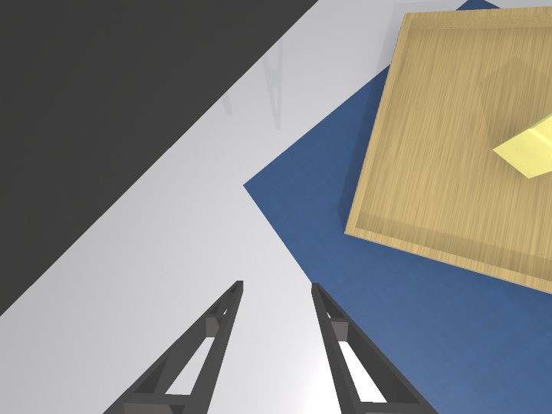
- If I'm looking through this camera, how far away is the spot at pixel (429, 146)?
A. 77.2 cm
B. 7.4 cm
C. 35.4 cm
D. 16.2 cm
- D
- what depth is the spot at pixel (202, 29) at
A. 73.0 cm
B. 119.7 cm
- B
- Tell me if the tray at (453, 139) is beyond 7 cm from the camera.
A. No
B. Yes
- B
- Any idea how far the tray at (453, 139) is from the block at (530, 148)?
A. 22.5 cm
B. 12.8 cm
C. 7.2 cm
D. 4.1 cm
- D
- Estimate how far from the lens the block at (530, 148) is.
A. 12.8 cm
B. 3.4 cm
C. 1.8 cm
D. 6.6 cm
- A
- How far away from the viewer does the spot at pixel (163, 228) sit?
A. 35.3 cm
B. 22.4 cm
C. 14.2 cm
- B
